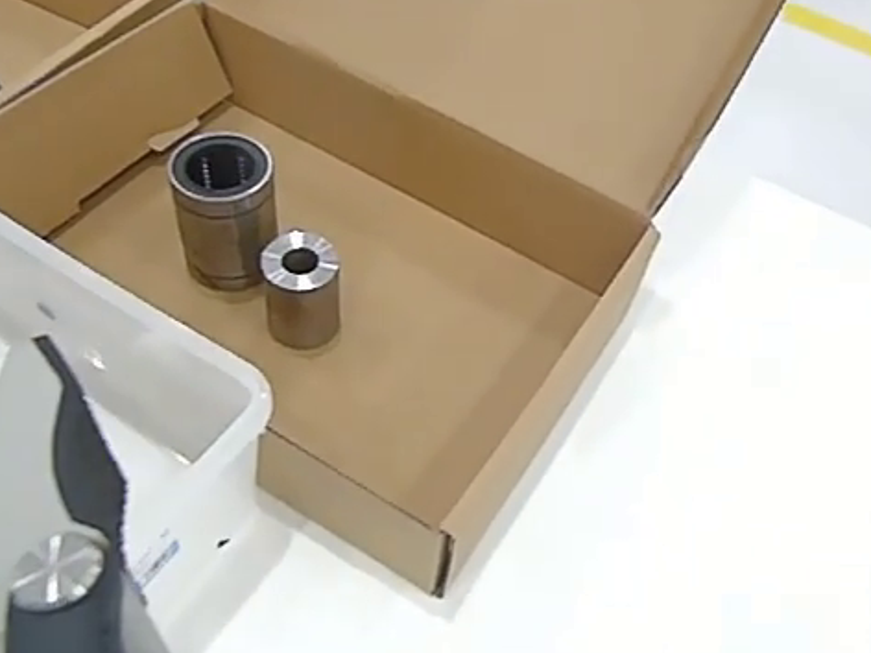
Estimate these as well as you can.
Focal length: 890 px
How broad is the cylinder seen at (226,189) in cm? Roughly is fine.
=> Around 5 cm
please estimate depth for the cylinder seen at (226,189)
I need it in cm. Roughly is fine.
=> Around 46 cm
Guess the length of the cylinder seen at (226,189). I need it in cm. Roughly is fine.
=> Around 8 cm
